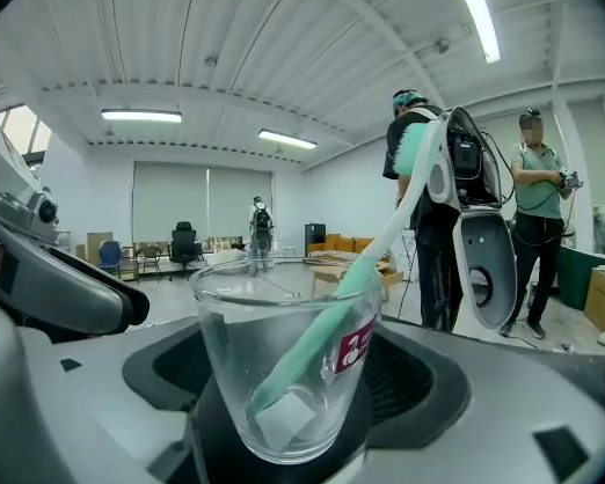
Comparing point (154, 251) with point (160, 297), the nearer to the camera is point (160, 297).
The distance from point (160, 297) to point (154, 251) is 1.4 m.
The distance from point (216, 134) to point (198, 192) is 1.4 m.
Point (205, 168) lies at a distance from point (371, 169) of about 3.8 m.
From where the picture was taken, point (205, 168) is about 3.6 m away.
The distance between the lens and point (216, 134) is 2.9 m.
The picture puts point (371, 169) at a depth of 3.4 m.
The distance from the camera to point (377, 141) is 3.2 m.
